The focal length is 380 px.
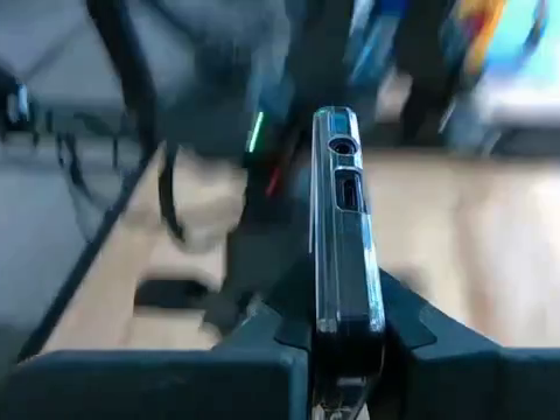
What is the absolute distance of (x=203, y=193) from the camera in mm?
503

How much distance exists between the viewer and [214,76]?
0.258 meters

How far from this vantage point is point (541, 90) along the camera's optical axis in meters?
0.556

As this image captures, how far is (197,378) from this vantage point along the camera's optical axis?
0.036 m

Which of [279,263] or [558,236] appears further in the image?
[558,236]

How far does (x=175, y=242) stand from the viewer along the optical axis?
45.3 centimetres

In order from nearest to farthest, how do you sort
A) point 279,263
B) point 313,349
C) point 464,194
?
point 313,349, point 279,263, point 464,194

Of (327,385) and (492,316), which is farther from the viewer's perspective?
(492,316)

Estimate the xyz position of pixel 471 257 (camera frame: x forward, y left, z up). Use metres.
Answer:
(0.389, -0.205, -0.050)

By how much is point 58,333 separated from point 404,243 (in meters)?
0.369

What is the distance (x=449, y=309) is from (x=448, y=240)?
8.5 cm

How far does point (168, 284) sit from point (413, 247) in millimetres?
263

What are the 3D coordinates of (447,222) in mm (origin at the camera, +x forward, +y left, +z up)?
(424, -194, -14)

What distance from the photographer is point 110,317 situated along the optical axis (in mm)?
395

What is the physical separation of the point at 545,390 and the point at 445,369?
0.041ft

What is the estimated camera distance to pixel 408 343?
59 millimetres

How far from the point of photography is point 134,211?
1.620 feet

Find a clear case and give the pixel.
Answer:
(341, 222)
